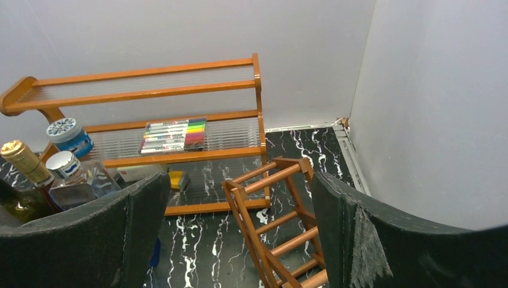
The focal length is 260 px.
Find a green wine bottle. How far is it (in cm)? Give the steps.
Location: (25, 204)
Endpoints: (19, 219), (28, 190)
Size in pixels = √((28 − 19)² + (219 − 190)²) = 30 px
True size ≈ 4.8 cm
Distance = focal length × true size ÷ size in pixels = 260 × 4.8 ÷ 30 = 41.6 cm
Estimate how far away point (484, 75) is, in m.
0.320
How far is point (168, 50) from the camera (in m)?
0.656
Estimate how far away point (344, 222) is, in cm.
9.9
